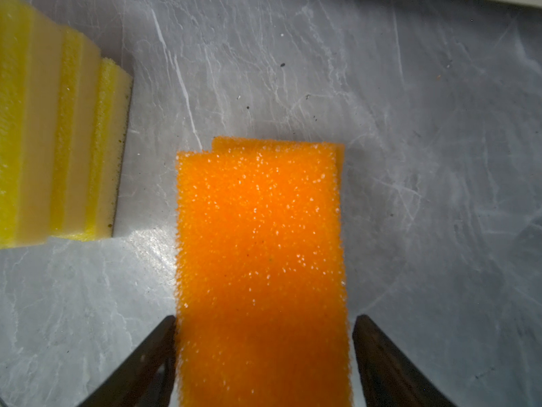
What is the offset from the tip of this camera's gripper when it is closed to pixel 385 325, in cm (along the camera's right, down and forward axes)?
(7.4, 2.5, 5.3)

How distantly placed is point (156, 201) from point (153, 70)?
0.308 ft

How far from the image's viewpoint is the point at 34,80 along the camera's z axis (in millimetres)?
116

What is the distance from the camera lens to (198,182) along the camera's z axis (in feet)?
0.31

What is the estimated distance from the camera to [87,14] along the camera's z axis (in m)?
0.18

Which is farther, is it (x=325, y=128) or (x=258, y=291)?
(x=325, y=128)

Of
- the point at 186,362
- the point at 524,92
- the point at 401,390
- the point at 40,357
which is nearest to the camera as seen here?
the point at 401,390

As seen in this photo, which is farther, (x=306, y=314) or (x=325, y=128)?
(x=325, y=128)

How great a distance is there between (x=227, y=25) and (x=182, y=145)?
0.298ft

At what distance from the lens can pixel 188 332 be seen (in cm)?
8.9

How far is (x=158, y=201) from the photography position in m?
0.17

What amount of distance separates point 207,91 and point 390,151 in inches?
5.36

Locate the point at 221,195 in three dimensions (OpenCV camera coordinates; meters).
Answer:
(-0.021, -0.003, 0.095)

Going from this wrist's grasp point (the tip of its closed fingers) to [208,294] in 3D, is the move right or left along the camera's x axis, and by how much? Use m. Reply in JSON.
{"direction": "left", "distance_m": 0.025}

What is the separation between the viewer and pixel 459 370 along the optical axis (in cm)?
14.4

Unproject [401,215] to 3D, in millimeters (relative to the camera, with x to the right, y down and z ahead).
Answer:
(87, 7, 152)

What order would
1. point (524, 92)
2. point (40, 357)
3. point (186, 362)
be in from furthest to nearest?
point (40, 357) > point (524, 92) > point (186, 362)

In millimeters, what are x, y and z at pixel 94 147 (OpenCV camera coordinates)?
(-117, -34, 149)

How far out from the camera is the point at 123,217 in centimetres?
16.9

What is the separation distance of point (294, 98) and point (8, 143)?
15.8 centimetres

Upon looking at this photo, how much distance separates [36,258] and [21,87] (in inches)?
4.89

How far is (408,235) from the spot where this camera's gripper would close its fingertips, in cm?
10.9

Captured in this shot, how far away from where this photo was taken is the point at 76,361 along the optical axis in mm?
166

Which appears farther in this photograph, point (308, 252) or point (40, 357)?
point (40, 357)

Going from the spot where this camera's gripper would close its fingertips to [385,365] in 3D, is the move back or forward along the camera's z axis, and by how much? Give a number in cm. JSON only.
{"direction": "back", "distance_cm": 2.4}

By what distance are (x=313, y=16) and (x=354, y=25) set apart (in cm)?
3.0

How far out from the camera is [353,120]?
15.7cm
